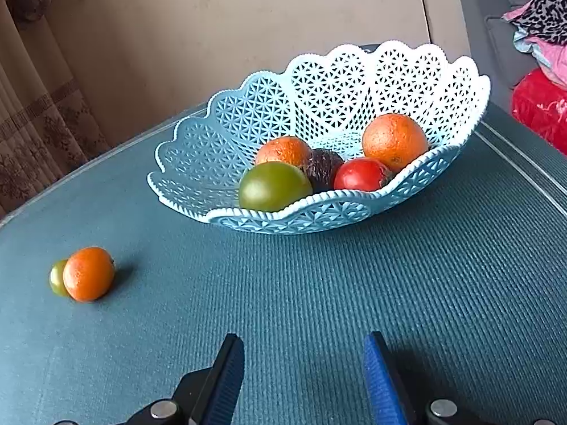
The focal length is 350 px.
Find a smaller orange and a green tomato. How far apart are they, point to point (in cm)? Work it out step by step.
Smaller orange: pixel (292, 150), depth ~ 20.4 cm
Green tomato: pixel (270, 186), depth ~ 15.5 cm
Gap in the image plane ~ 3.3 cm
Depth gap = 20.4 - 15.5 = 4.9 cm
Total distance = sqrt(gap in the image plane**2 + depth gap**2) = sqrt(3.3**2 + 4.9**2) = 5.9 cm
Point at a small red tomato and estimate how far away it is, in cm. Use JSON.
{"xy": [362, 173], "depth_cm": 15.8}
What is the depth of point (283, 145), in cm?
20.6
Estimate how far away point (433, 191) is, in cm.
19.9
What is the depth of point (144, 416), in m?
0.072
